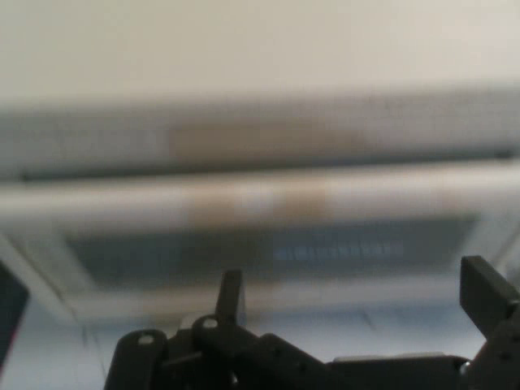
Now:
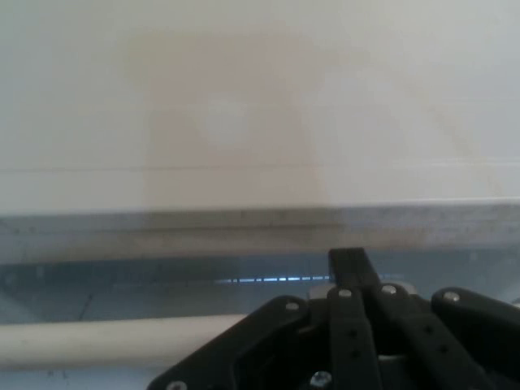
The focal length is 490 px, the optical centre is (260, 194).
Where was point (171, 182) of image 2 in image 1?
[171, 80]
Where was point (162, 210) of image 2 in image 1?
[164, 98]
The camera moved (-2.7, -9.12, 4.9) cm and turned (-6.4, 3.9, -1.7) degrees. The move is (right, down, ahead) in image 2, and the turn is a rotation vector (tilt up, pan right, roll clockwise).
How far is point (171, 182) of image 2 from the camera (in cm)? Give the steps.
Same point in image 1: (171, 80)
Lens distortion: small
With the camera's turn undone = (171, 80) rotated by (6.4, -3.9, 1.7) degrees = (137, 15)
Disparity in y = 15 - 182 = -167 px
Pixels from centre = 15 - 194 = -179 px
Depth = (focal length * move down - pixels from centre * move ahead) / disparity = (490 * (-9.12) - (-179) * 4.9) / (-167) = (-4468.8 - (-877.1)) / (-167) = -3591.7 / (-167) = 21.5 cm
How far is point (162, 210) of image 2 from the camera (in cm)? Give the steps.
Same point in image 1: (164, 98)
Lens distortion: small
With the camera's turn undone = (164, 98) rotated by (6.4, -3.9, 1.7) degrees = (129, 34)
Disparity in y = 34 - 210 = -176 px
Pixels from centre = 34 - 194 = -160 px
Depth = (focal length * move down - pixels from centre * move ahead) / disparity = (490 * (-9.12) - (-160) * 4.9) / (-176) = (-4468.8 - (-784)) / (-176) = -3684.8 / (-176) = 20.9 cm
